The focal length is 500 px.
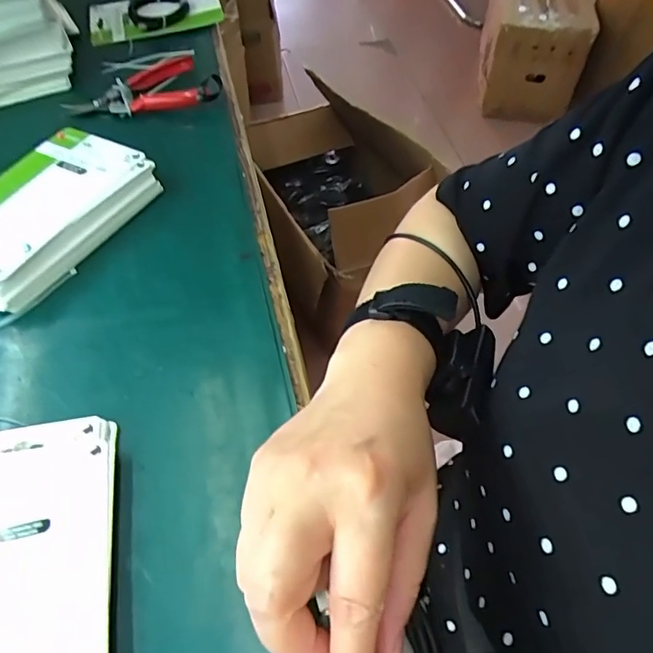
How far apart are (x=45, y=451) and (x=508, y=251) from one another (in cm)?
33.0

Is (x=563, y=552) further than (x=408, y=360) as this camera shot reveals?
No

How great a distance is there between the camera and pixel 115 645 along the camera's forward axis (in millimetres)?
274

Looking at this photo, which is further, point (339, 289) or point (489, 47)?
point (489, 47)

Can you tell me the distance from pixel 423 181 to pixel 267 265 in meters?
0.690

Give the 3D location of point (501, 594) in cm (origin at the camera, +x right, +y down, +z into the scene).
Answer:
(8.9, 13.7, 25.4)

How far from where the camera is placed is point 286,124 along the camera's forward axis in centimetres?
140.2

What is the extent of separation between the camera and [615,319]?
0.220 m

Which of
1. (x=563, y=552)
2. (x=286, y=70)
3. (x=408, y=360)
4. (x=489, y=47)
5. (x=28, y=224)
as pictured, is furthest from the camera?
(x=286, y=70)

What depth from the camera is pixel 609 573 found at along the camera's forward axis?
7.42 inches

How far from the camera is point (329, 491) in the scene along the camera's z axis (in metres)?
0.187

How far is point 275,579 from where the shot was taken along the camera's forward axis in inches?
6.72

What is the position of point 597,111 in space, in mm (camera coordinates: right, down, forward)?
(140, -111, 257)

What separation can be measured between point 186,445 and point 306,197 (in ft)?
3.795

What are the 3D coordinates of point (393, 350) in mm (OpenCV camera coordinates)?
(34, 12, 255)

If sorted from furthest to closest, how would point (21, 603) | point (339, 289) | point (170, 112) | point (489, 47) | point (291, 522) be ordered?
1. point (489, 47)
2. point (339, 289)
3. point (170, 112)
4. point (21, 603)
5. point (291, 522)

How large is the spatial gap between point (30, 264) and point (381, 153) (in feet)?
4.091

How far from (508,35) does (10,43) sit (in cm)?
175.2

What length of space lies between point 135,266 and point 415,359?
0.931 ft

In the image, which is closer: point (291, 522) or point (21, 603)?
point (291, 522)

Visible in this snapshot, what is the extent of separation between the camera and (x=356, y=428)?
213 millimetres

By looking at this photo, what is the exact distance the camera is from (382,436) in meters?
0.208

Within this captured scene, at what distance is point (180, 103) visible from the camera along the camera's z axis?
0.557 meters
